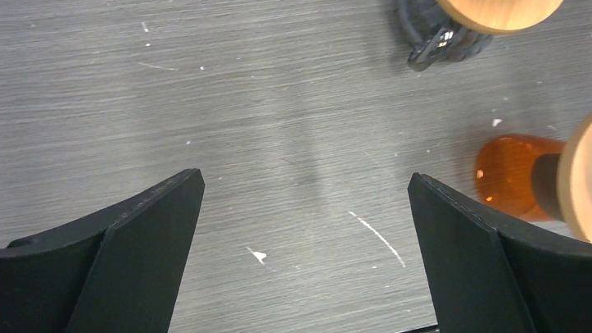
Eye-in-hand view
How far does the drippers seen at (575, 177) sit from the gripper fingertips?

7.5 in

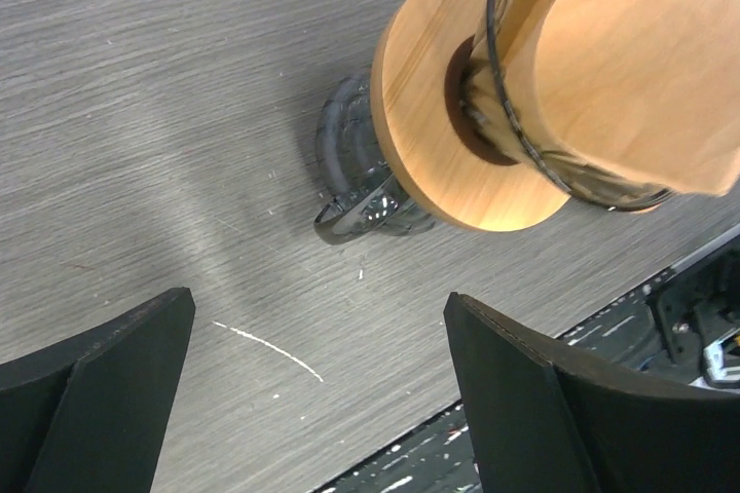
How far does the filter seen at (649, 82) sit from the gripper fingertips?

4.6 in

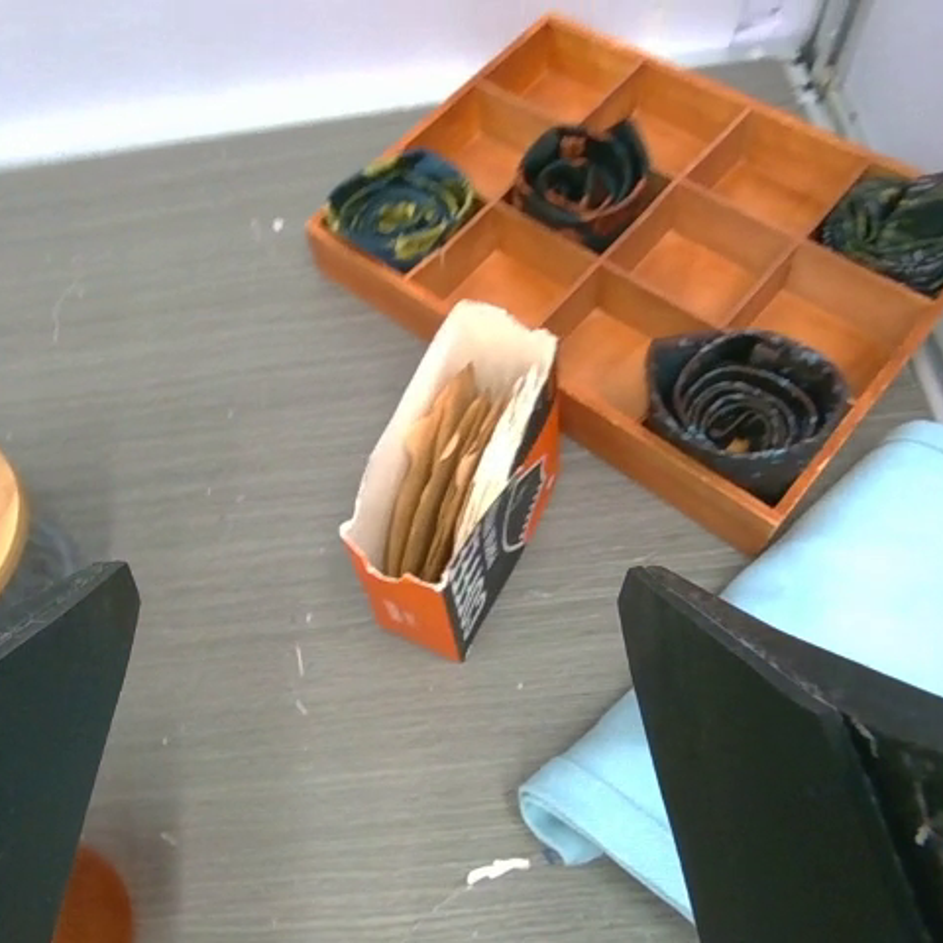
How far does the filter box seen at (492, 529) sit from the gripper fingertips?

10.2 in

